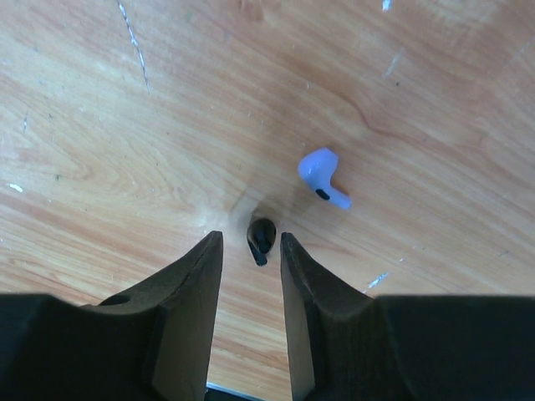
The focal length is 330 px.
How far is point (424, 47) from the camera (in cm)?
10.7
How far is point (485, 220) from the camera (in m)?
0.147
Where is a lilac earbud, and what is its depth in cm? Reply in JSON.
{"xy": [318, 166], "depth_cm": 12.5}
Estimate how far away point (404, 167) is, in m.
0.134
